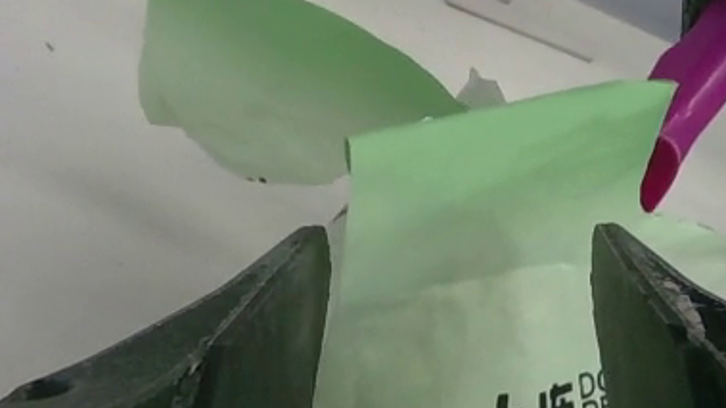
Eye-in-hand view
How far do I shift left or right to line up with the magenta scoop @ [709, 62] in centimetres? Just the number. Use signs: + is right.
8.6

After a 20 cm push forward along its pointing axis, is the end effector still shy of the magenta scoop @ [709, 62]?
Nope

